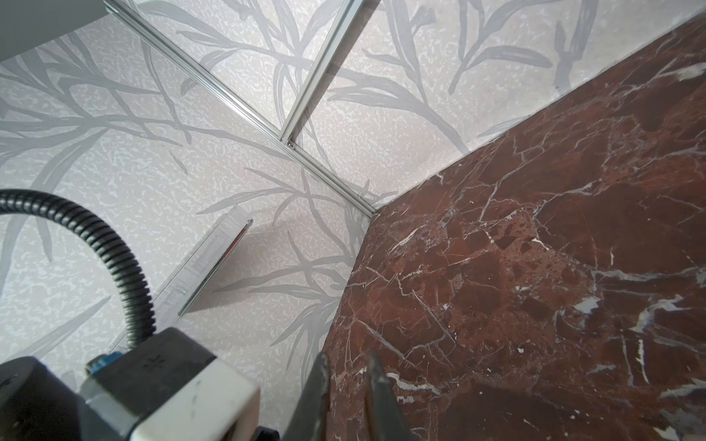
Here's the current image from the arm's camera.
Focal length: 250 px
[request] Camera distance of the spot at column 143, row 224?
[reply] 58.9 centimeters
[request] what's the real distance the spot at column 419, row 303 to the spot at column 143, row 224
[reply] 64.2 centimeters
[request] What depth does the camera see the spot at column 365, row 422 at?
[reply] 6.2 centimeters
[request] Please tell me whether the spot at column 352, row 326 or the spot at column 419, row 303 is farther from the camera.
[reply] The spot at column 352, row 326
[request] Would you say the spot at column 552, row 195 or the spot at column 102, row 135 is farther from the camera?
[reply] The spot at column 102, row 135
